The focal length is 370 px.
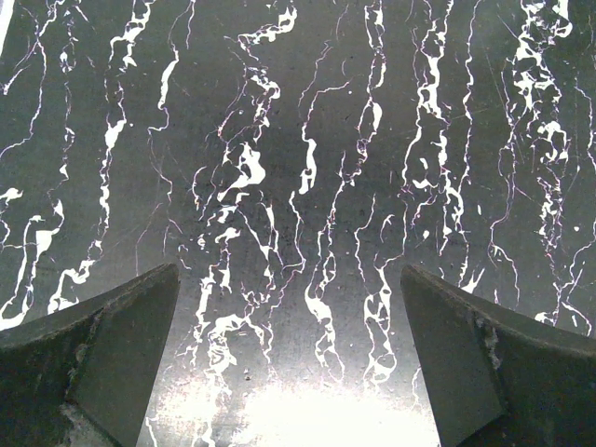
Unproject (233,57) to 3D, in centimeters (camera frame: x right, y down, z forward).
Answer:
(-5.4, -15.9, 34.1)

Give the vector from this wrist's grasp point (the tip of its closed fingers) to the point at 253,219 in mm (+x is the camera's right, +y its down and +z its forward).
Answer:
(-33, -25, 179)

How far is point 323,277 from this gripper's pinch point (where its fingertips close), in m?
0.185

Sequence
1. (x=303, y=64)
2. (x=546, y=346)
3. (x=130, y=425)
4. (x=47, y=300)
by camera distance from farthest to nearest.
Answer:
(x=303, y=64) > (x=47, y=300) > (x=130, y=425) > (x=546, y=346)

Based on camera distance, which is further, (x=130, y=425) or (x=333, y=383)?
(x=333, y=383)

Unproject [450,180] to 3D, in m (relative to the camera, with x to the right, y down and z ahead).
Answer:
(0.153, -0.045, 0.349)

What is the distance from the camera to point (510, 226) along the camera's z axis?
350 mm

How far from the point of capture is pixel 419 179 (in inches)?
13.62

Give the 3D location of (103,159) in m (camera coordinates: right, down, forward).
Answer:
(-0.166, -0.060, 0.322)

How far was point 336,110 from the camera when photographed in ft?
1.132

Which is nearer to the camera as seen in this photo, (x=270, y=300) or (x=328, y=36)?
(x=270, y=300)

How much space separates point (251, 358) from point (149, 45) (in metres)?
0.299

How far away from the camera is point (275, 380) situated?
31.7cm

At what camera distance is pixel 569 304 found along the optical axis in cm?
34.7

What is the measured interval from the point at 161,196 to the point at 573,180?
39.9 cm

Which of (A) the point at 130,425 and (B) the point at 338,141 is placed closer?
(A) the point at 130,425

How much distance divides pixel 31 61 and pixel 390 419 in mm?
454

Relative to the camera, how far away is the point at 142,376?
114mm

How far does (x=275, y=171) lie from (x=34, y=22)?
0.256 m

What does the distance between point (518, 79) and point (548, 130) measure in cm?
6.0

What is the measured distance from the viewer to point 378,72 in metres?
0.352

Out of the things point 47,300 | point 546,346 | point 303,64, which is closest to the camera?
point 546,346

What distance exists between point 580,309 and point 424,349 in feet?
1.068

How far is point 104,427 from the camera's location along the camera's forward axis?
0.305ft

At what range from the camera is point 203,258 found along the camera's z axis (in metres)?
0.322

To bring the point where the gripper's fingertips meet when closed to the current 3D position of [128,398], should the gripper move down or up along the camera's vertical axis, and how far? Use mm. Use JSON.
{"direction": "down", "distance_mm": 31}

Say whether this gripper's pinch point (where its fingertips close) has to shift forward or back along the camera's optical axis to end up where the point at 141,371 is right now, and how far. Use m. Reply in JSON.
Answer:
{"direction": "back", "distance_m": 0.035}
